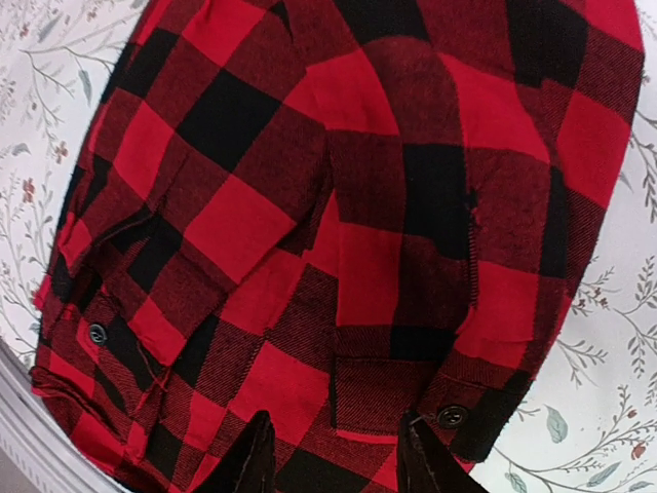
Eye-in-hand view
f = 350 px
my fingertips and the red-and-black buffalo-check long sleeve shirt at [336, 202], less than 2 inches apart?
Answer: No
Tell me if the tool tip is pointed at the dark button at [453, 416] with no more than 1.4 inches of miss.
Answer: No
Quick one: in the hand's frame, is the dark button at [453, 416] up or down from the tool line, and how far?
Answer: 0.9 inches down
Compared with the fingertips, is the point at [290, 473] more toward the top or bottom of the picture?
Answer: Bottom
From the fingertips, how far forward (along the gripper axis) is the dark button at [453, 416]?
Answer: 0.6 inches
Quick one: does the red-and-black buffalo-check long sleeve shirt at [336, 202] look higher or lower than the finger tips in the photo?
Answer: Higher
